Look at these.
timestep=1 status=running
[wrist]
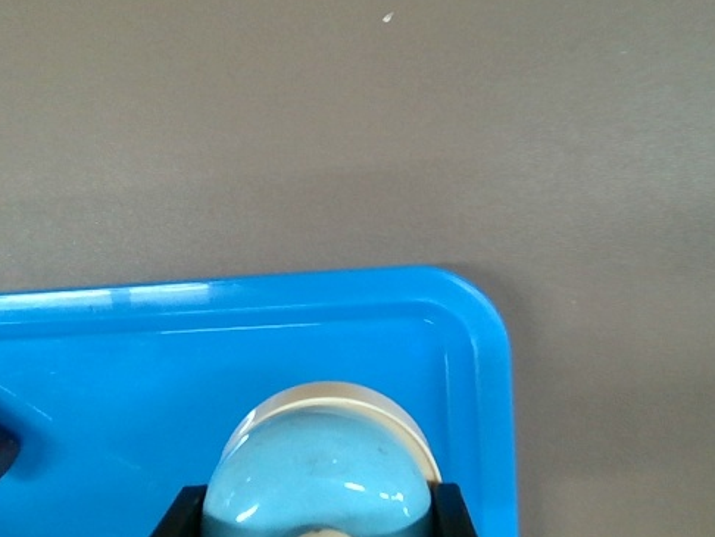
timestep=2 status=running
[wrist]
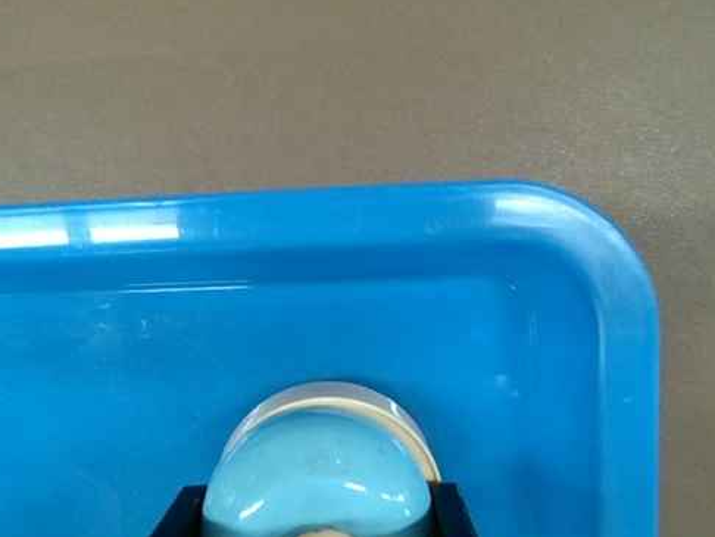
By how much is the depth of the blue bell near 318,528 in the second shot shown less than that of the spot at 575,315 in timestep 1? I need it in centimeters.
12.4 centimeters
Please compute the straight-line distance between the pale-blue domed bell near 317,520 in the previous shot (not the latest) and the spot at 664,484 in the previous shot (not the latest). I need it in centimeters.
19.3 centimeters
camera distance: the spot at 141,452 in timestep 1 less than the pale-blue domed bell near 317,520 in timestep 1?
nope
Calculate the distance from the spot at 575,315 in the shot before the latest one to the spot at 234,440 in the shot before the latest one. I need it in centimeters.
16.2 centimeters
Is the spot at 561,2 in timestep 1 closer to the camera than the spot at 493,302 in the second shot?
nope
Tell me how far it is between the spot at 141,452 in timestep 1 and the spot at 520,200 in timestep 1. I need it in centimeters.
21.1 centimeters
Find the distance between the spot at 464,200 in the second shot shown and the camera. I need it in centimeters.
13.3 centimeters
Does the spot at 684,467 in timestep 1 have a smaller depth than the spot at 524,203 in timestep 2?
nope
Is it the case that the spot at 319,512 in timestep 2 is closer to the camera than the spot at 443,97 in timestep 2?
yep
